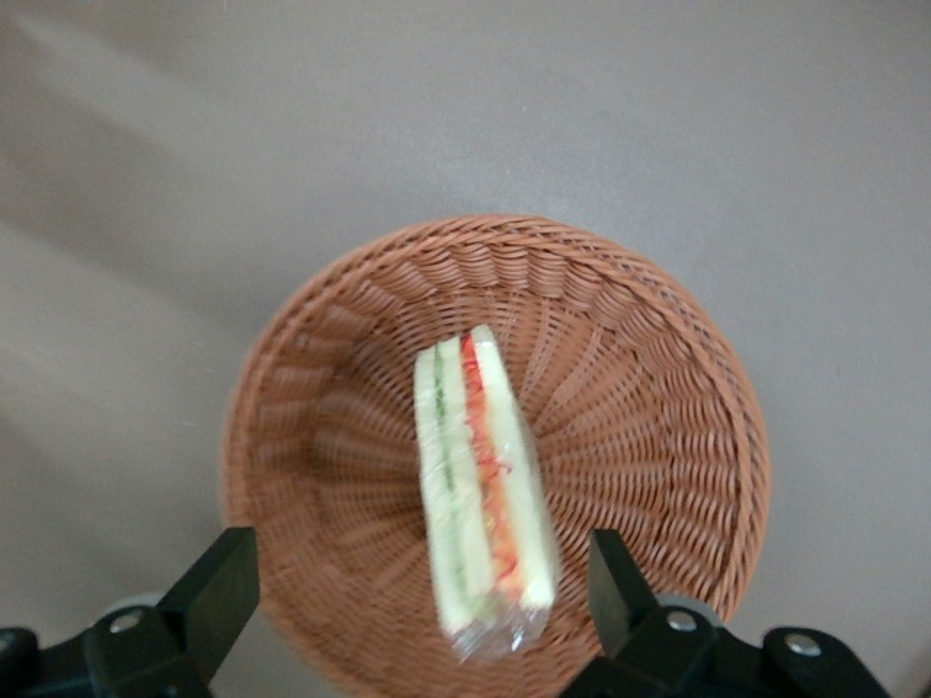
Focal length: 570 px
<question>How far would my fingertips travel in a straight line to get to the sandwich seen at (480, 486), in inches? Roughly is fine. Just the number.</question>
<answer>4</answer>
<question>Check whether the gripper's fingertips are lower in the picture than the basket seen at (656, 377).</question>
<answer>yes</answer>
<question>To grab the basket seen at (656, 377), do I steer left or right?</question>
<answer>right</answer>
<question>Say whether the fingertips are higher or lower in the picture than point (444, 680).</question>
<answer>higher</answer>
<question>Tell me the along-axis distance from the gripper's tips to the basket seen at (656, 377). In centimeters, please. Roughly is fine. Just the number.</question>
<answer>17</answer>
